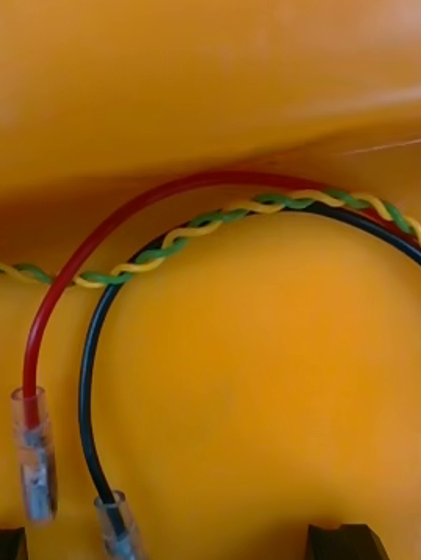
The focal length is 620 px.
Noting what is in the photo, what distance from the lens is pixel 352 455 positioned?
10.5 centimetres

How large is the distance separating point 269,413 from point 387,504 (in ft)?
0.085

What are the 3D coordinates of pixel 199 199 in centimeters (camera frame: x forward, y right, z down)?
(9.5, -0.2, -1.3)

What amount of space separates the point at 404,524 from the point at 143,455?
46 millimetres

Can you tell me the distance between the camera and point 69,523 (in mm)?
105

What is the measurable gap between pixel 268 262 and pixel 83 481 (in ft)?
0.156

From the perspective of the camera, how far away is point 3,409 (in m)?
0.100

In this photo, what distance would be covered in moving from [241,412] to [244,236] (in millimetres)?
29

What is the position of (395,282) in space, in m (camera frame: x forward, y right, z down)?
(0.100, 0.029, 0.000)

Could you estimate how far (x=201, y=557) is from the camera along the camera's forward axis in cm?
10.8

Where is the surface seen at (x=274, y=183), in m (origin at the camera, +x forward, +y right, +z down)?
(0.094, 0.010, -0.015)

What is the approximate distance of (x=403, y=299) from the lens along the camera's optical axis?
0.329 feet

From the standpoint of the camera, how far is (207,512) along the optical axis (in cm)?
10.6

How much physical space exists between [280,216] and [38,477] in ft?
0.184

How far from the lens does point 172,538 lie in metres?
0.107

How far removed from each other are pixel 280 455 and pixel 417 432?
2.3 centimetres

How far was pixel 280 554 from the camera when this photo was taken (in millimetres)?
108

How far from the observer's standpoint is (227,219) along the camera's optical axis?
0.094 m
